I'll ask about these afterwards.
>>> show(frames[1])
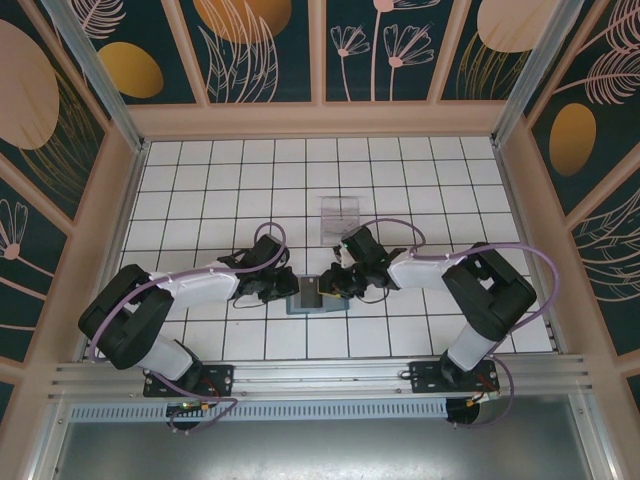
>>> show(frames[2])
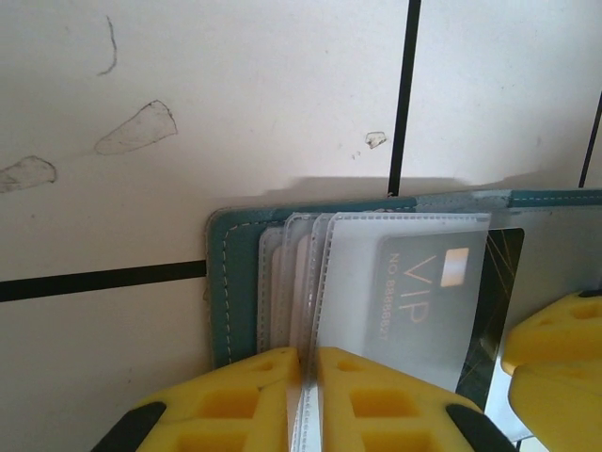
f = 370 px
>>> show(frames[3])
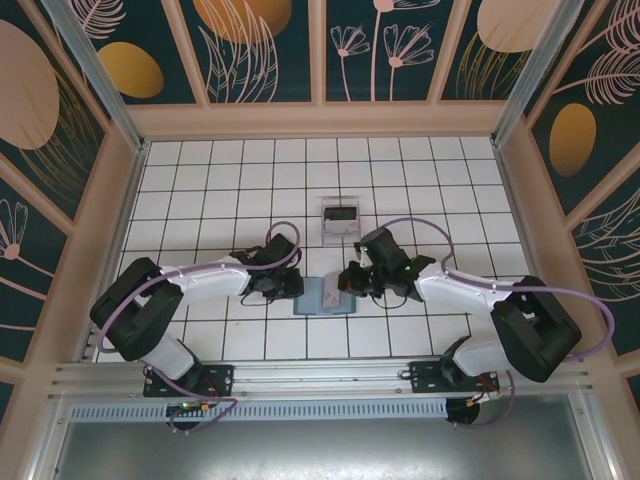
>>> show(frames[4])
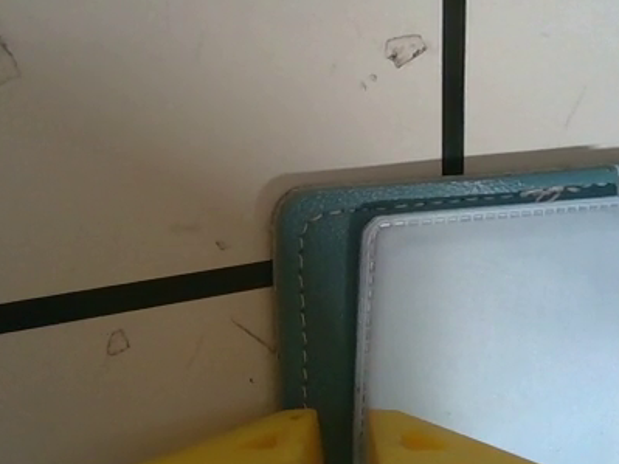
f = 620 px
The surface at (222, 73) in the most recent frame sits 7.9cm from the camera.
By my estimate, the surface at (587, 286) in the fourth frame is 10.1cm from the camera.
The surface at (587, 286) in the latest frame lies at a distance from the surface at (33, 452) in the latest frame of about 8.7cm.
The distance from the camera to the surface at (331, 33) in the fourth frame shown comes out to 8.2cm.
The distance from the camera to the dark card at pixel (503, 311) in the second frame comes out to 11.9cm.
